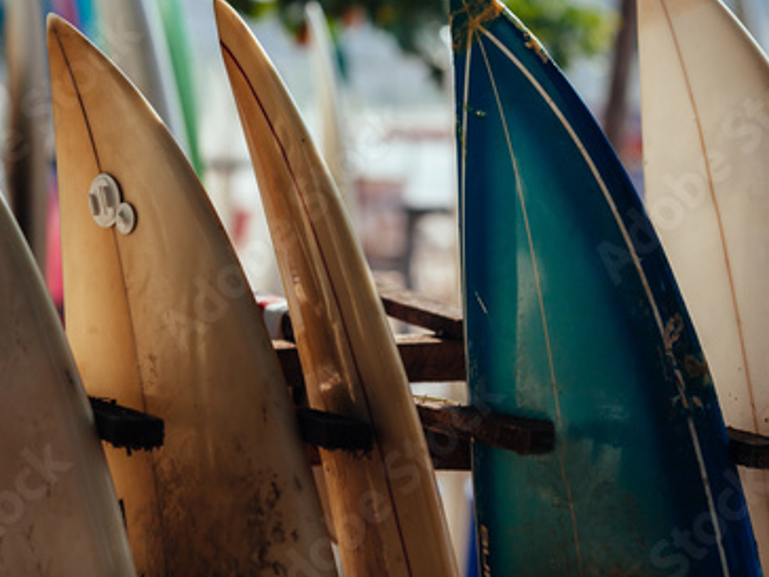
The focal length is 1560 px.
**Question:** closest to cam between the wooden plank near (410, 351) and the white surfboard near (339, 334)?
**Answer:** white surfboard

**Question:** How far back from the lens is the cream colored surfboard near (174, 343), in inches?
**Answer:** 79.0

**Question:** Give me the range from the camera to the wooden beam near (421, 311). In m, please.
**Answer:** 2.324

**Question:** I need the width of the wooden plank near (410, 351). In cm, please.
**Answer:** 6.9

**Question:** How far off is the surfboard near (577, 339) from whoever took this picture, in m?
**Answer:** 2.022

